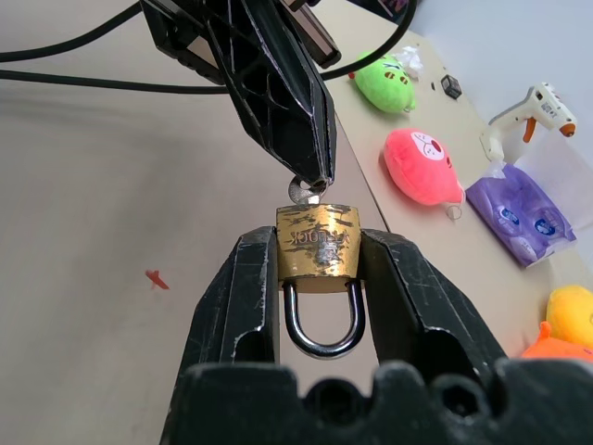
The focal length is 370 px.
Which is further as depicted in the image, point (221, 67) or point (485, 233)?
point (485, 233)

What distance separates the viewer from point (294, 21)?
0.145 metres

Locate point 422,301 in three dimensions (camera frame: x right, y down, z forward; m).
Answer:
(0.024, 0.015, 0.067)

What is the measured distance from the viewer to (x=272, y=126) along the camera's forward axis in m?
0.113

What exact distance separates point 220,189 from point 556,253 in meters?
0.497

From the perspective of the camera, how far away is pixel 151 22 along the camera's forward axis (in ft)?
0.419

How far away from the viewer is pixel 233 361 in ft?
0.210

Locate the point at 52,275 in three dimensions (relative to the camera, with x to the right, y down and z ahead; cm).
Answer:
(-12.6, 2.9, 19.0)

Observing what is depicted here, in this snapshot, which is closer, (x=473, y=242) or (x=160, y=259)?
(x=160, y=259)

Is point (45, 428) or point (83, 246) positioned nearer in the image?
point (45, 428)

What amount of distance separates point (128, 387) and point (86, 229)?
0.093 meters

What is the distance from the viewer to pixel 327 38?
0.165 meters

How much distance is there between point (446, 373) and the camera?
0.211ft

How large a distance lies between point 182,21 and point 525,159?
0.479 meters

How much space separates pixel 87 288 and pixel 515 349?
1.222ft

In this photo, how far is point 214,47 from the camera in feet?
0.377

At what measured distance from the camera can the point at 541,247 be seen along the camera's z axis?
439 millimetres
